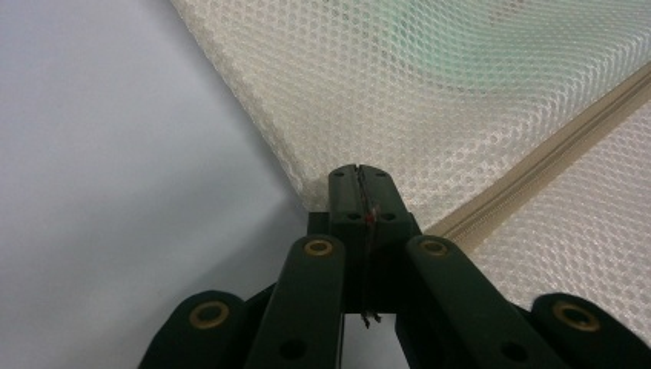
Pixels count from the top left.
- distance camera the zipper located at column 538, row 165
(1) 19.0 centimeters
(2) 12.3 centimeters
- 2
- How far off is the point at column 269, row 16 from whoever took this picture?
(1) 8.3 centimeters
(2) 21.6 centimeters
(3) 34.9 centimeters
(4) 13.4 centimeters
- 4
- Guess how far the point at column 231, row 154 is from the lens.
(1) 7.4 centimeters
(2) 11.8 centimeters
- 2
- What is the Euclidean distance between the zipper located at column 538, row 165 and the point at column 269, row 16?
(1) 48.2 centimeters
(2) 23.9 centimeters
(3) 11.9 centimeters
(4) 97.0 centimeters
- 3
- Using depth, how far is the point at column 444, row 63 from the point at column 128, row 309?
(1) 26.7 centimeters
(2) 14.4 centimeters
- 2
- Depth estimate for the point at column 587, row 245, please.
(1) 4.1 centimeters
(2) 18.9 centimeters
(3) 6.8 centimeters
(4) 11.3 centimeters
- 4
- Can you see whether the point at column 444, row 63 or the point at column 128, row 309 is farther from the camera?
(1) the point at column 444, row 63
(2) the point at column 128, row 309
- 1
